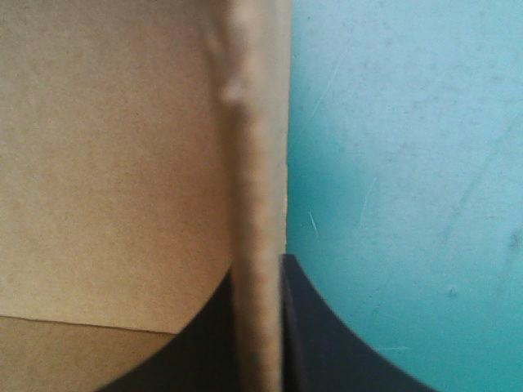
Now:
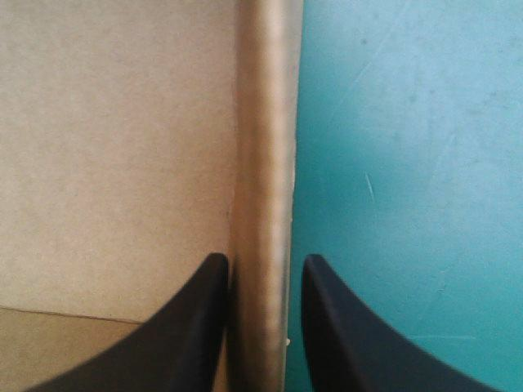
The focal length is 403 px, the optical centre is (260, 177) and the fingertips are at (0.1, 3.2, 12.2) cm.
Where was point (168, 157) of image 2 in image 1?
[156, 182]
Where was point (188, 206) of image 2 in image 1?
[180, 228]
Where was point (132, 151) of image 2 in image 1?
[118, 177]
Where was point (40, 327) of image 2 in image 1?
[44, 338]
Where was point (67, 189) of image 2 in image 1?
[56, 212]
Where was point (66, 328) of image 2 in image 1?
[72, 337]
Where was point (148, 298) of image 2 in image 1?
[147, 310]
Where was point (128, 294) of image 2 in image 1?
[128, 306]
